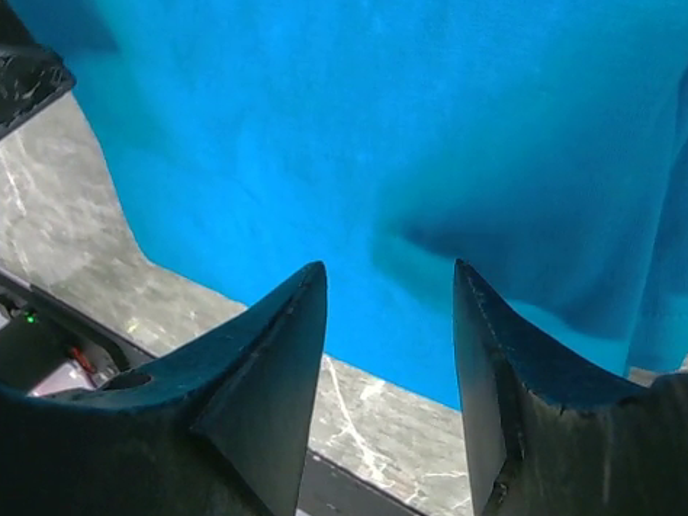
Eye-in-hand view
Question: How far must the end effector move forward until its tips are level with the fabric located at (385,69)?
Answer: The approach depth from the fingertips to the fabric is about 35 mm.

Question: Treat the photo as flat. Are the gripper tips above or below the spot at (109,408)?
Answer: The gripper tips appear above the spot at (109,408) in the photo.

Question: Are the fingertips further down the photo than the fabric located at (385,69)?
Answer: Yes.

